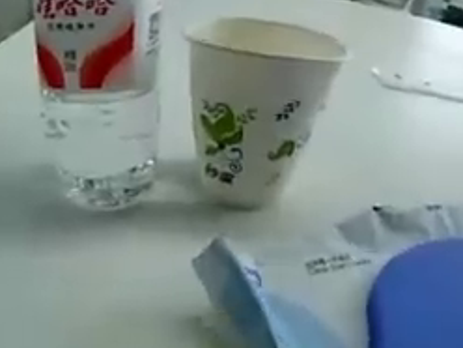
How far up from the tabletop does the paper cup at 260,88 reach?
8.2 centimetres

